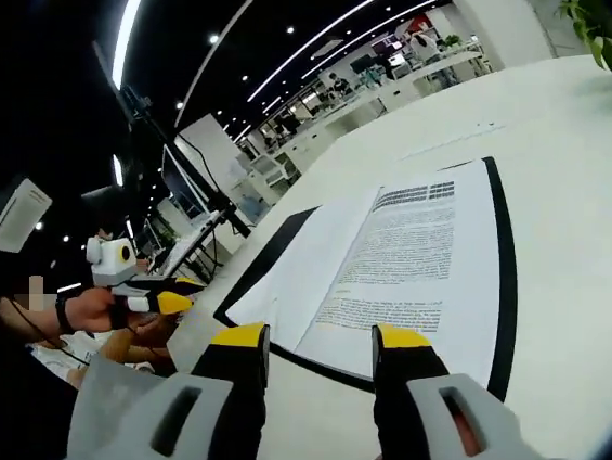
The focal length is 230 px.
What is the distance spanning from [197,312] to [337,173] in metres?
0.538

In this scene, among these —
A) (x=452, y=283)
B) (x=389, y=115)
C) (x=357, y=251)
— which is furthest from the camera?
(x=389, y=115)

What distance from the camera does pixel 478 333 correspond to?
0.112 meters

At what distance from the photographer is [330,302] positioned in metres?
0.244

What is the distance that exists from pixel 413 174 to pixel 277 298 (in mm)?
305

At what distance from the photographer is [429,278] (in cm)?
18.0

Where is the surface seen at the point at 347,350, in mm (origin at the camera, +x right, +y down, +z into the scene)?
(35, 106, 178)

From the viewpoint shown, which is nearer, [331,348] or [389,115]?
[331,348]

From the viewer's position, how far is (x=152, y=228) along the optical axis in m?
1.290

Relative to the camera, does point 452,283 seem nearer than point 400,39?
Yes

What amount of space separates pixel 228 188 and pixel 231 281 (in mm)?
4043

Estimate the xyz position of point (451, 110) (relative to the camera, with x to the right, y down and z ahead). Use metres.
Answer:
(0.401, -0.335, 0.479)

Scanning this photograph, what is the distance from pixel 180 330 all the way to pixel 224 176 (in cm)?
416.5

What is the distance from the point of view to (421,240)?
0.732 feet

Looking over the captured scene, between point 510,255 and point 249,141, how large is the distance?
18.630 feet

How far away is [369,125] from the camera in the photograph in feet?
3.105

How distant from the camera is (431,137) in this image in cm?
42.7

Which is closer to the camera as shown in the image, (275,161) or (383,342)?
(383,342)

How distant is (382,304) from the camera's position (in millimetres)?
195

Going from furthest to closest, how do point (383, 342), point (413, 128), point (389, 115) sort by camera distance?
1. point (389, 115)
2. point (413, 128)
3. point (383, 342)

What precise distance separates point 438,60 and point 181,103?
4740mm

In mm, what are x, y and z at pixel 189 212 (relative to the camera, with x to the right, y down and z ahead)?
(-429, -65, 761)

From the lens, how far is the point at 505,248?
0.480ft
